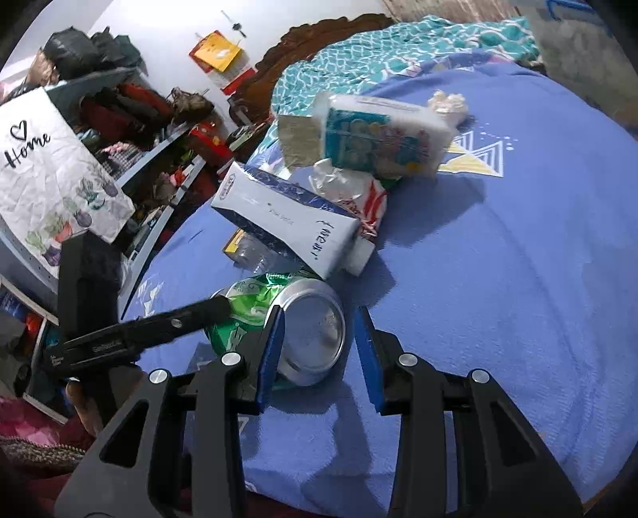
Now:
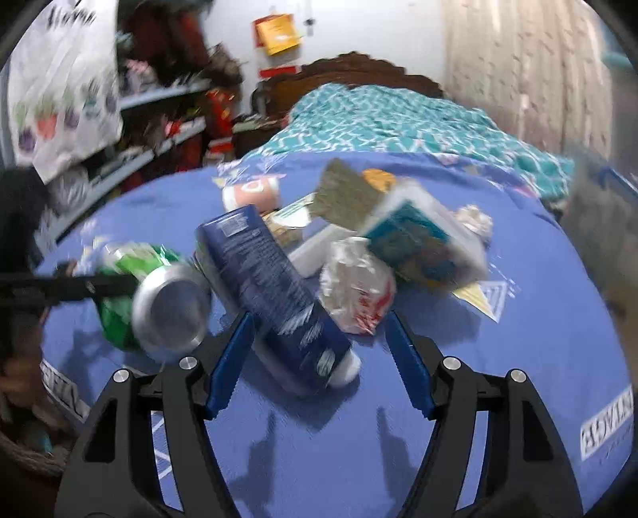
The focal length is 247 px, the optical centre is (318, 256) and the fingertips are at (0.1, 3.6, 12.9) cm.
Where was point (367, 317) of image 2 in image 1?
[363, 222]
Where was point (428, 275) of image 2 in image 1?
[402, 160]
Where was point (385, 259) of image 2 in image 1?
[358, 168]
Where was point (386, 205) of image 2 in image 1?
[322, 122]
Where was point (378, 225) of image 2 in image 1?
[325, 142]
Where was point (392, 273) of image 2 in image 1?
[373, 177]
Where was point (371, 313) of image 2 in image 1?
[365, 217]
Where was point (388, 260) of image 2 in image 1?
[361, 168]
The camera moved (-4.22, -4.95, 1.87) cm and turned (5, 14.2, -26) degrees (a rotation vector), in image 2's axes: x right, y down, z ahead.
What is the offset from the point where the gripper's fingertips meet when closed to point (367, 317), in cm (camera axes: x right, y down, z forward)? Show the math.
Same point in image 1: (363, 222)
Lens distortion: small
Corrected for the turn = (363, 222) rotated by (-5, -14.2, 26) degrees = (309, 253)
Shift in y = 253 − 317 = -64 px
Pixels from centre = 253 − 256 = -3 px
Depth = (focal length × move down − pixels from centre × move ahead) / shift = (247 × (-4.95) − (-3) × 1.87) / (-64) = (-1222.65 − (-5.61)) / (-64) = -1217.04 / (-64) = 19.0 cm
Right of the camera = (x − centre x) × depth / focal length = (367 − 318) × 19.0 / 247 = 3.8 cm
Down from the camera = (y − centre y) × depth / focal length = (317 − 256) × 19.0 / 247 = 4.7 cm
Offset = (right, down, depth) − fingertips = (3.8, 4.7, 19.0) − (0.1, 3.6, 12.9) = (3.7, 1.1, 6.1) cm
If I closed now, would that point be between the fingertips? no
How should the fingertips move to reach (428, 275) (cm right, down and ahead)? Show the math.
Same point in image 1: (402, 160)
Lens distortion: small
Corrected for the turn = (402, 160) rotated by (-5, -14.2, 26) degrees = (364, 218)
Shift in x = 364 − 428 = -64 px
Pixels from centre = 364 − 318 = 46 px
Depth = (focal length × move right − pixels from centre × move ahead) / shift = (247 × (-4.22) − 46 × 1.87) / (-64) = (-1042.34 − 86.02) / (-64) = -1128.36 / (-64) = 17.6 cm
Right of the camera ≈ 8.5 cm
Down from the camera ≈ 1.4 cm
Offset = (right, down, depth) − fingertips = (8.5, 1.4, 17.6) − (0.1, 3.6, 12.9) = (8.4, -2.2, 4.7) cm
If I closed now, would that point be between the fingertips? no
